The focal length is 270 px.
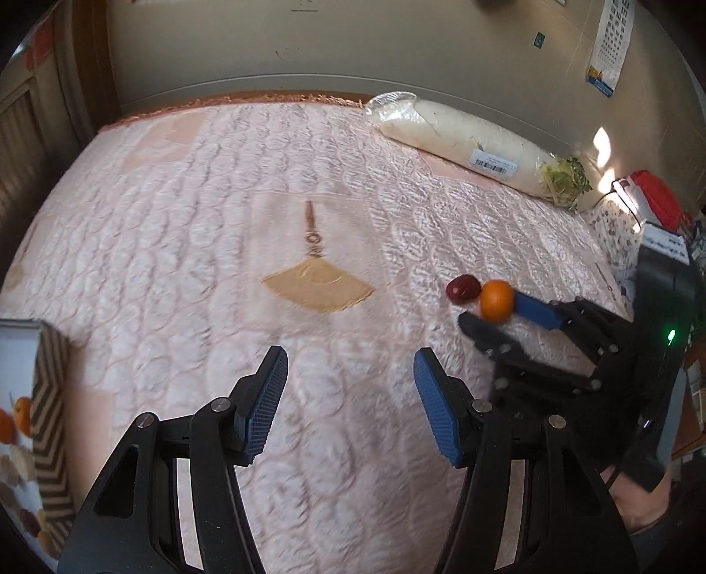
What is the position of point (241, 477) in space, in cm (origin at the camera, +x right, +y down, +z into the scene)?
(-6.0, 10.5, 11.6)

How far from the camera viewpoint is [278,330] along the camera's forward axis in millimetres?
165

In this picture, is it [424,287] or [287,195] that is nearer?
[424,287]

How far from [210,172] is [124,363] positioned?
0.644 ft

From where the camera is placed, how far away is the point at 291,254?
0.196 m

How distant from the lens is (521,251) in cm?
24.2

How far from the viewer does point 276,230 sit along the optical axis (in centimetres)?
20.6

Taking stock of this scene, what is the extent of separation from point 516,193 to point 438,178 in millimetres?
124

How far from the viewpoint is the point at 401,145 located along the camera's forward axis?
30.3 centimetres

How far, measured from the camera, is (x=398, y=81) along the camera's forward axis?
49.2 centimetres

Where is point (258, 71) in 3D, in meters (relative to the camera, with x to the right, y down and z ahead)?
(-0.198, -0.473, 0.428)

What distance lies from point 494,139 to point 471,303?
207 millimetres

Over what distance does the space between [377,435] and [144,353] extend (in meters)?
0.158

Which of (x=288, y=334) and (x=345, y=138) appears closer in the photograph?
(x=288, y=334)

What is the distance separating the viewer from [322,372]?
0.512 feet

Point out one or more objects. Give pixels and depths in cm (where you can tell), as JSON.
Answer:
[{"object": "tray", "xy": [48, 397]}, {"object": "date", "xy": [463, 288], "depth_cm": 18.6}, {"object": "orange", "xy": [496, 300], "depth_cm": 17.2}]

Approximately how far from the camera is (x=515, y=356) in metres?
0.128

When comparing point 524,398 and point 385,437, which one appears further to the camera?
point 385,437
